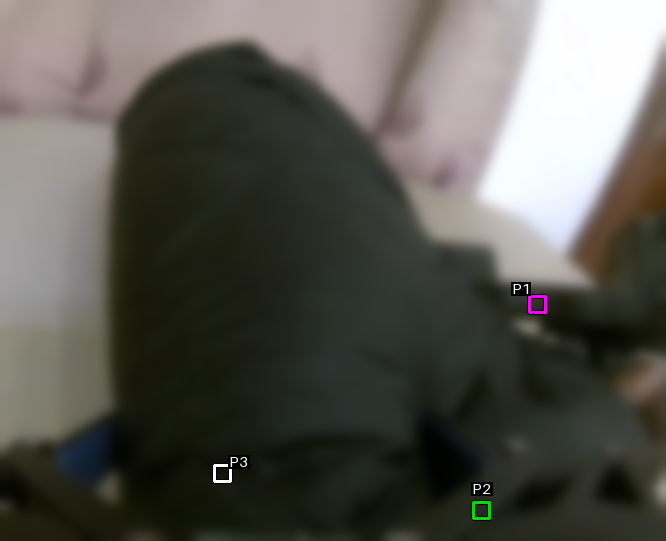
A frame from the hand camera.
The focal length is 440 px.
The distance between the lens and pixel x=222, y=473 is 0.098 m.
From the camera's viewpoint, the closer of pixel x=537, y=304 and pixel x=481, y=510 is pixel x=481, y=510.
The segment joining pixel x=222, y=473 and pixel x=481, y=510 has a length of 0.063 m.
